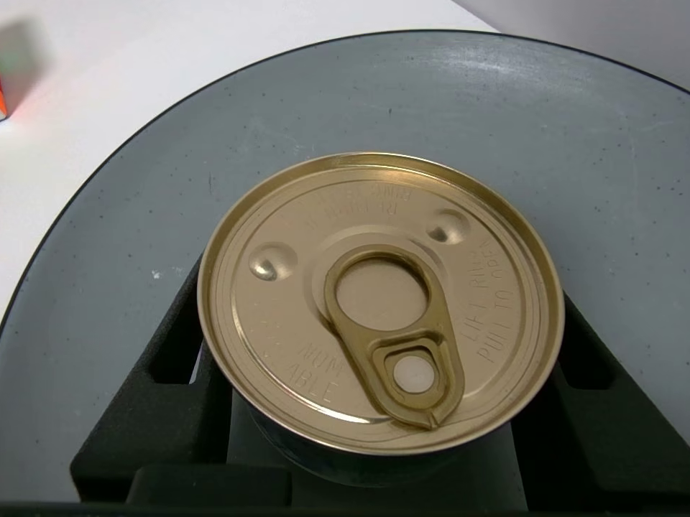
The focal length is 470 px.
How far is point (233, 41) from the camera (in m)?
0.234
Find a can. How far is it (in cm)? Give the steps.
Location: (379, 295)
Endpoints: (288, 168), (472, 439)
Size in the image = sqrt((472 - 288)**2 + (439 - 168)**2) = 328 px
Real size ~ 6.7 cm
Distance from the camera = focal length * real size / size in the image = 470 * 6.7 / 328 = 9.6 cm
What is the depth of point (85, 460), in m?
0.072
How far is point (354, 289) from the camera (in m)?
0.094
